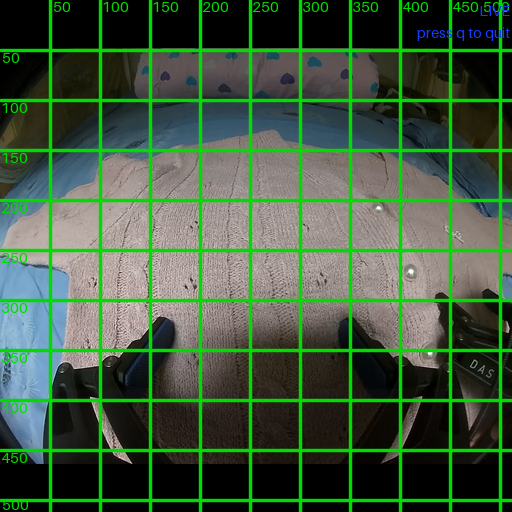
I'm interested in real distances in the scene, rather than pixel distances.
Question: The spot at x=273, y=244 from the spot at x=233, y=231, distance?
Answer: 2.6 cm.

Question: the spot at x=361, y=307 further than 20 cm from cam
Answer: No.

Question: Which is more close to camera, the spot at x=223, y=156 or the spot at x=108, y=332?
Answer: The spot at x=108, y=332.

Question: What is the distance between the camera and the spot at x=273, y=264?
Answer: 10.9 cm.

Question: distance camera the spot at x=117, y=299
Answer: 9.3 cm.

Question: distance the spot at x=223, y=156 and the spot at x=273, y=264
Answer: 13.6 cm.

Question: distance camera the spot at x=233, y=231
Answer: 11.9 cm.

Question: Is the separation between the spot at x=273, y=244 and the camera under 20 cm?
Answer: Yes.

